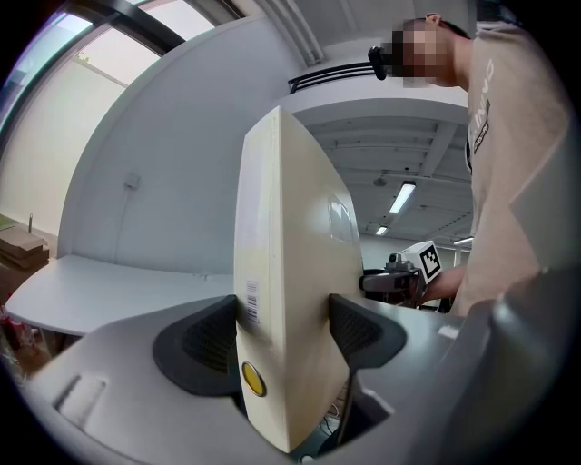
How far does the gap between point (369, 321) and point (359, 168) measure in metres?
2.653

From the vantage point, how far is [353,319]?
0.061 metres

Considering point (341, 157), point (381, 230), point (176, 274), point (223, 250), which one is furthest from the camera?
point (381, 230)

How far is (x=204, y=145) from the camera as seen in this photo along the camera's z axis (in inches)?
34.24

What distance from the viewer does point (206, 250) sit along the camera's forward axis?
103.0cm

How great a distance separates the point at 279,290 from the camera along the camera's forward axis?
6.5 centimetres

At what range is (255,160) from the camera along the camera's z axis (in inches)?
3.91

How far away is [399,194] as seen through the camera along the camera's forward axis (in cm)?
195.0

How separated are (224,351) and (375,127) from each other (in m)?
2.111

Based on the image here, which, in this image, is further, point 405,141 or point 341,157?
point 341,157

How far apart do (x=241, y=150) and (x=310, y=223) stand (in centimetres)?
143.7

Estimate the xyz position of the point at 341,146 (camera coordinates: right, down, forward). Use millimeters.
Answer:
(778, -1256, 1772)

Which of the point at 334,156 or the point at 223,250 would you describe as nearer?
the point at 223,250

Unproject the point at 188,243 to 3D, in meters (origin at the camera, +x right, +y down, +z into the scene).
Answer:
(-0.753, 0.096, 0.884)

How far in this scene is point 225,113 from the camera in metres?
0.940

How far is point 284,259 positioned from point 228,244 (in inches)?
51.11

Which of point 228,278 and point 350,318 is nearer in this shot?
point 350,318

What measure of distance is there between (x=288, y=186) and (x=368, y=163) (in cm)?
249.4

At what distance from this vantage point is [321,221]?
105mm

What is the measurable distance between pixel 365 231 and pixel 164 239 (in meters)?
5.677

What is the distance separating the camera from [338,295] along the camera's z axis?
0.293ft

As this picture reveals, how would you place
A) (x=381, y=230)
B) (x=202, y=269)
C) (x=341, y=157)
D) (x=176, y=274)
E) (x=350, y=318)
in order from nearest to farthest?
(x=350, y=318)
(x=176, y=274)
(x=202, y=269)
(x=341, y=157)
(x=381, y=230)

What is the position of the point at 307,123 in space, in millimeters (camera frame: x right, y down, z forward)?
(203, -1225, 1307)
